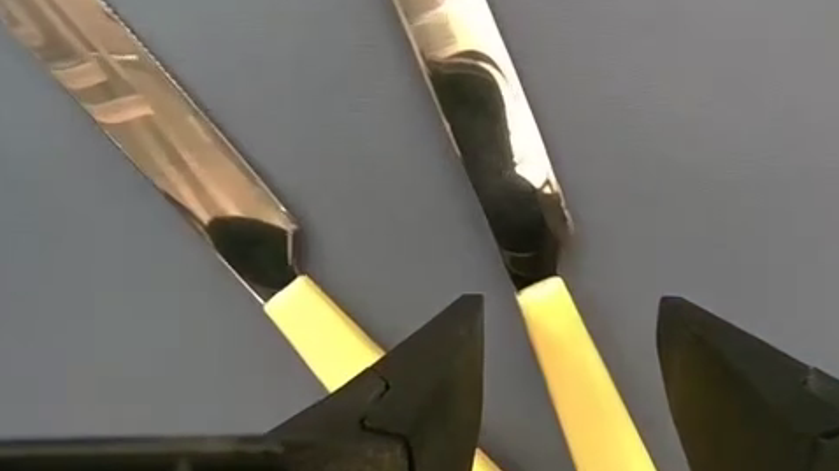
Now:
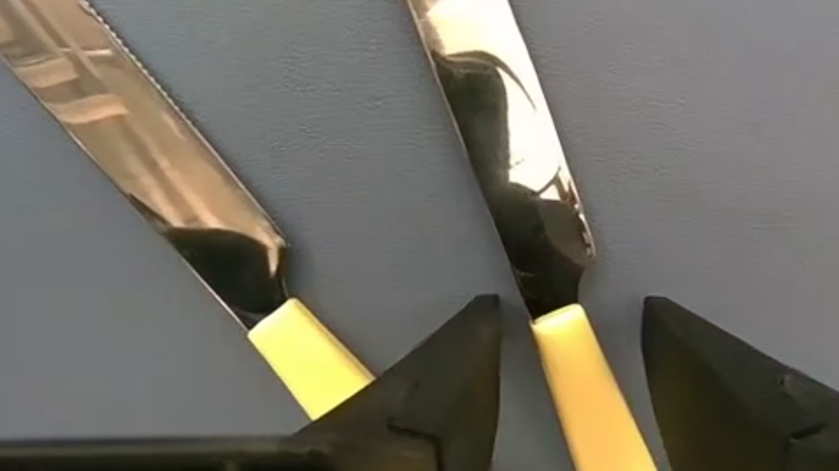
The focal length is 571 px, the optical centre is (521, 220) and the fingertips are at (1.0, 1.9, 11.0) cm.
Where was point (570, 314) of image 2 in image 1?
[552, 287]
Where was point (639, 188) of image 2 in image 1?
[615, 169]
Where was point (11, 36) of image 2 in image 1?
[44, 40]
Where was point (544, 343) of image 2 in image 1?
[530, 315]
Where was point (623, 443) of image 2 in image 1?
[614, 425]
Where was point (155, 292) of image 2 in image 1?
[184, 273]
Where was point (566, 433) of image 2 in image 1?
[556, 409]
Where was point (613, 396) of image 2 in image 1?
[599, 372]
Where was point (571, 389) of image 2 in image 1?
[557, 363]
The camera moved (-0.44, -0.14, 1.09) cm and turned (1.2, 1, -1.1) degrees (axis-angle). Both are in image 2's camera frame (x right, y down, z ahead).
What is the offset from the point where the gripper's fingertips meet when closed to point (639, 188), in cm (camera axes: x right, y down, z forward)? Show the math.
In image 1: (615, 169)
Lens distortion: small
Corrected for the turn = (615, 169) rotated by (-1.2, -1, 1.1) degrees = (605, 183)
Parallax in x = 605 - 639 = -34 px
Pixels from centre = 605 - 521 = 84 px
Depth = (focal length * move right - pixels from centre * move ahead) / parallax = (571 * (-0.44) - 84 * 1.09) / (-34) = (-251.24 - 91.56) / (-34) = -342.8 / (-34) = 10.1 cm
Right of the camera = (x - centre x) * depth / focal length = (639 - 521) * 10.1 / 571 = 2.1 cm
Down from the camera = (y - centre y) * depth / focal length = (188 - 220) * 10.1 / 571 = -0.6 cm
Offset = (right, down, depth) - fingertips = (2.1, -0.6, 10.1) - (1.0, 1.9, 11.0) = (1.1, -2.5, -0.9) cm
Between the fingers? no
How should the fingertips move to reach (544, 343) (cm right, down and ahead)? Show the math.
In image 1: (530, 315)
Lens distortion: small
Corrected for the turn = (530, 315) rotated by (-1.2, -1, 1.1) degrees = (518, 327)
Parallax in x = 518 - 544 = -26 px
Pixels from centre = 518 - 521 = -3 px
Depth = (focal length * move right - pixels from centre * move ahead) / parallax = (571 * (-0.44) - (-3) * 1.09) / (-26) = (-251.24 - (-3.27)) / (-26) = -247.97 / (-26) = 9.5 cm
Right of the camera = (x - centre x) * depth / focal length = (544 - 521) * 9.5 / 571 = 0.4 cm
Down from the camera = (y - centre y) * depth / focal length = (343 - 220) * 9.5 / 571 = 2.0 cm
Offset = (right, down, depth) - fingertips = (0.4, 2.0, 9.5) - (1.0, 1.9, 11.0) = (-0.6, 0.1, -1.5) cm
Between the fingers? yes
